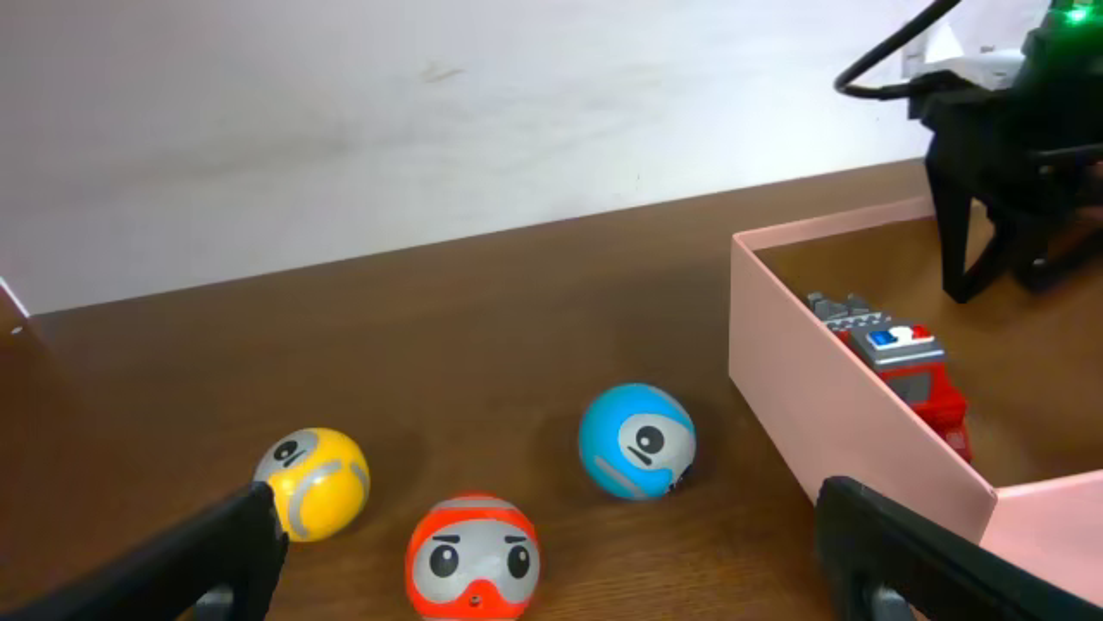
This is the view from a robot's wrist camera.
If a cloth is pulled across the picture starting from the left edge, which gets covered first: the yellow ball at pixel (312, 466) or the blue ball at pixel (638, 437)?
Answer:
the yellow ball
If the frame stays fixed, which way must the picture move to put the yellow ball at pixel (312, 466) in the centre, left or right?
Answer:
right
